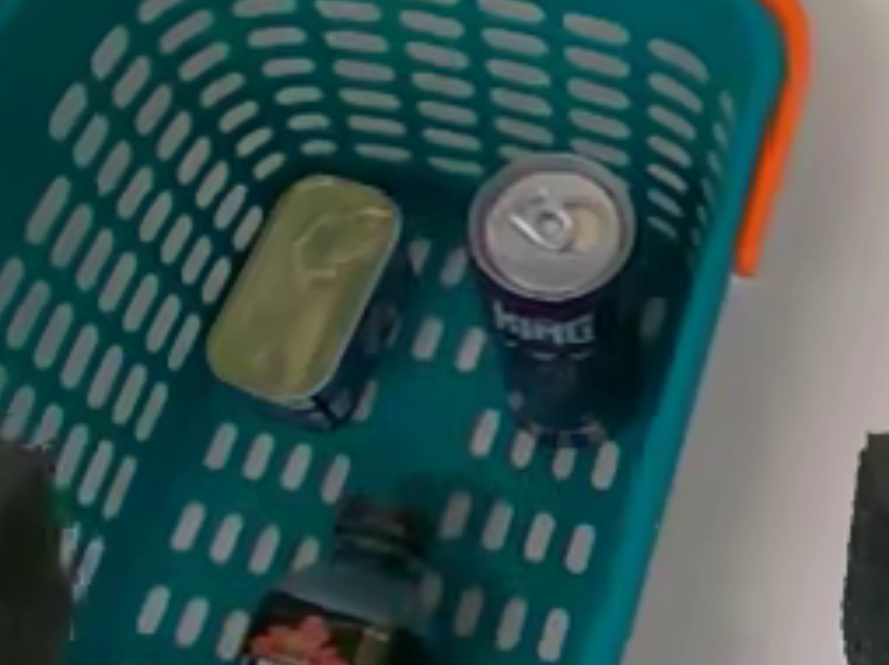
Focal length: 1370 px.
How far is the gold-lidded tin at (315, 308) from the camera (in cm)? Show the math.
Actual size ~ 10.3 cm
Endpoints: (267, 405), (375, 189)
Apparent size = sqrt((375 - 267)**2 + (405 - 189)**2) = 241 px
Depth = focal length * actual size / apparent size = 1370 * 10.3 / 241 = 58.6 cm
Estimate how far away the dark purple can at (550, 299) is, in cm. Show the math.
Actual size ~ 4.6 cm
Endpoints: (484, 299), (624, 299)
Apparent size = 624 - 484 = 140 px
Depth = focal length * actual size / apparent size = 1370 * 4.6 / 140 = 45.0 cm
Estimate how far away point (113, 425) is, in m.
0.546
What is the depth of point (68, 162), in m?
0.492
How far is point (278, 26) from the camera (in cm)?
54.9
